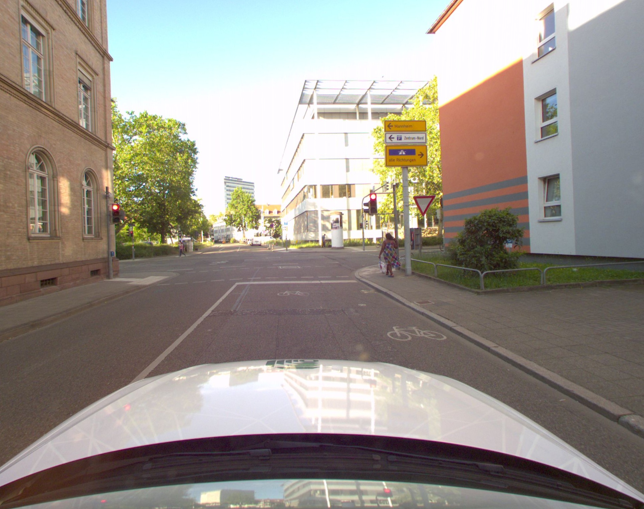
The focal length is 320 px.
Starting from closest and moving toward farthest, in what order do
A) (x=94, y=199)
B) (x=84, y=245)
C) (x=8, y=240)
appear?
(x=8, y=240) < (x=84, y=245) < (x=94, y=199)

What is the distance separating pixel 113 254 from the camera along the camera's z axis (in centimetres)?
1311

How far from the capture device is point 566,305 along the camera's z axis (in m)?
6.55

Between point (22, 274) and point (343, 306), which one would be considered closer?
point (343, 306)

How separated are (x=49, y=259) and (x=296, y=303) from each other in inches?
328

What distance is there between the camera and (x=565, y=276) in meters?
8.61

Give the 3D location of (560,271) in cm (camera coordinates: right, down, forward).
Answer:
(599, 39, 898)

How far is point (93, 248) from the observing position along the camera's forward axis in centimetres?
1226

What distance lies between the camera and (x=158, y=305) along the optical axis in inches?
307

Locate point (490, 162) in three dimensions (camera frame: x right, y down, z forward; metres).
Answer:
(7.00, -3.88, 14.34)

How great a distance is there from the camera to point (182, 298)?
28.5ft

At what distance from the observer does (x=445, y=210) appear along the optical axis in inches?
698

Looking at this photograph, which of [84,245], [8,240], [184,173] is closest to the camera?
[8,240]

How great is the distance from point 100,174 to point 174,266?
310 inches

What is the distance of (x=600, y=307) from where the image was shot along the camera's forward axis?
6.43 m

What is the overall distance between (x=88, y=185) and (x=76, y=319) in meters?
8.48

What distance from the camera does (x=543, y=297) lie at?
7.33 metres

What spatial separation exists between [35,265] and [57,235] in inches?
57.3

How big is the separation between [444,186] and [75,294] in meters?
16.9

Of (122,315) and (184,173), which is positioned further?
(184,173)

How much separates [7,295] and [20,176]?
328 cm

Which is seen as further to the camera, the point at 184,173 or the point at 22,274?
the point at 184,173

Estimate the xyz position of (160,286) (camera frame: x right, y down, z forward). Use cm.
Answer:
(-608, 117, 1157)
